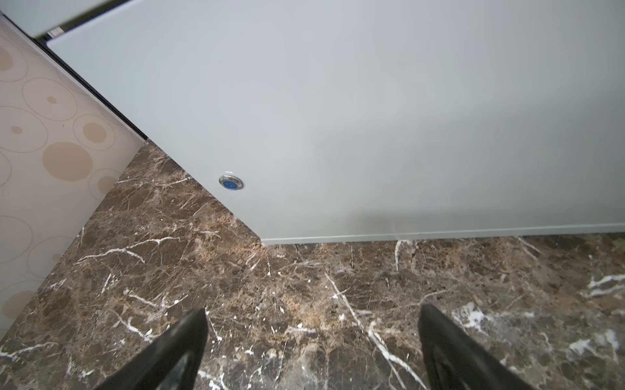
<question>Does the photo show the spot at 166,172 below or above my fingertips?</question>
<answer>In the photo, the spot at 166,172 is above the fingertips.</answer>
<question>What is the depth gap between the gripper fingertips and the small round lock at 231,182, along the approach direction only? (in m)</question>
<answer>That'd be 0.166 m.</answer>
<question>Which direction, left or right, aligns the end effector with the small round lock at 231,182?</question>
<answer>Easy: left.</answer>
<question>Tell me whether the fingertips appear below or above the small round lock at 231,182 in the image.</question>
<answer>The fingertips appear below the small round lock at 231,182 in the image.</answer>
